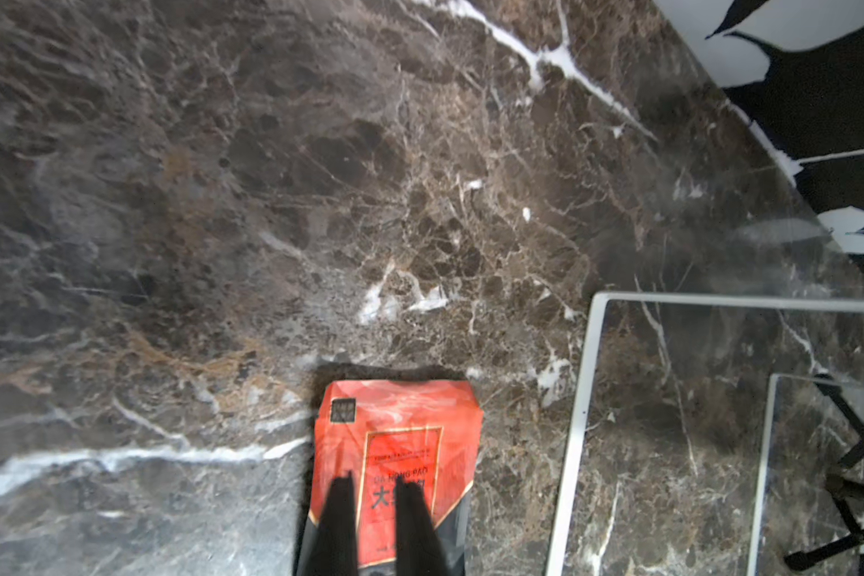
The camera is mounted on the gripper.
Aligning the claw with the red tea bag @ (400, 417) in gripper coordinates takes 0.003 metres to the right and 0.028 metres down.
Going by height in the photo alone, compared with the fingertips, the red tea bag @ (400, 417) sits higher.
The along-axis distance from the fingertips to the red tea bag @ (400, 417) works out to 0.053 metres.
